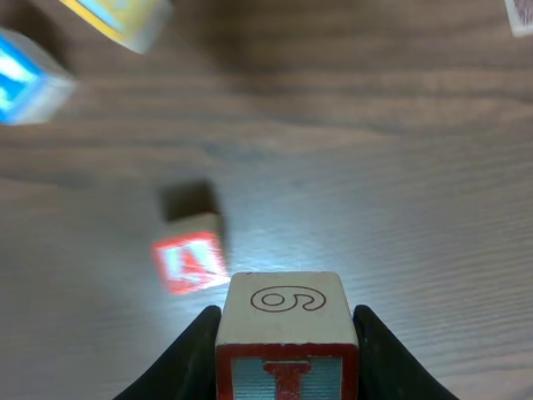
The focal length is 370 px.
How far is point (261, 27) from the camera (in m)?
0.187
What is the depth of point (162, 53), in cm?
18.6
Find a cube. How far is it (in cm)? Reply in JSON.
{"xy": [125, 12], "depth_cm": 15.3}
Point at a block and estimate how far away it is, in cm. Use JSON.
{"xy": [286, 335], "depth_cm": 7.5}
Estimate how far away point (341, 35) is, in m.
0.192
